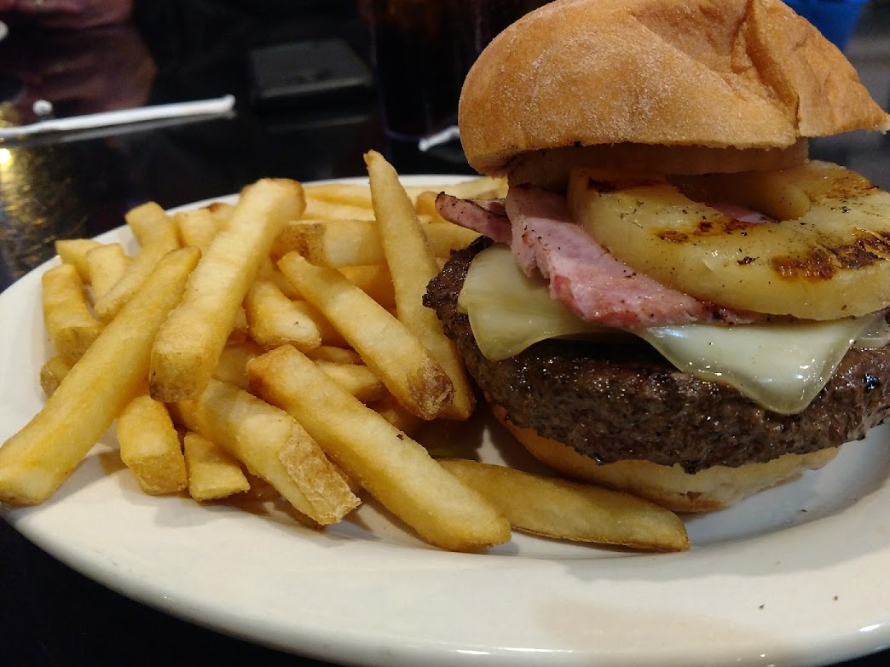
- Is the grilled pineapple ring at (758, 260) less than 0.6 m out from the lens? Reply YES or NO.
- YES
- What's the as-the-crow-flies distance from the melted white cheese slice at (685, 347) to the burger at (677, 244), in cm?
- Approximately 2.4 cm.
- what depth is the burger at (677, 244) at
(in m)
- 0.248 m, roughly.
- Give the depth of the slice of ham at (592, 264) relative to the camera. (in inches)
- Estimated at 10.1 in.
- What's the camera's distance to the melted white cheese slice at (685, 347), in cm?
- Maybe 24.7 cm.
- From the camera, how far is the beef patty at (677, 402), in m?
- I'd estimate 0.244 m.
